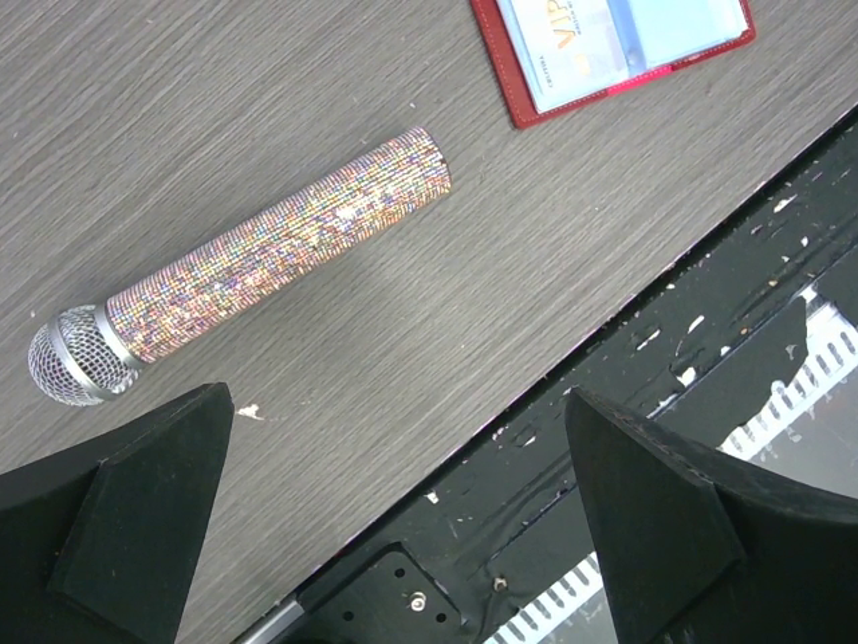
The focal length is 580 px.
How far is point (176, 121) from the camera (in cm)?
31.2
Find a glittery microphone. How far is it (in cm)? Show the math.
Position in the image: (101, 341)
Edge pixels: (36, 382), (446, 167)
Size in the image = sqrt((446 - 36)^2 + (382 - 167)^2) = 463 px
Physical size: about 22.7 cm
Distance = focal length * physical size / size in the image = 580 * 22.7 / 463 = 28.4 cm
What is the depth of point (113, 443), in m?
0.100
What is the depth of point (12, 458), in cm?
31.9
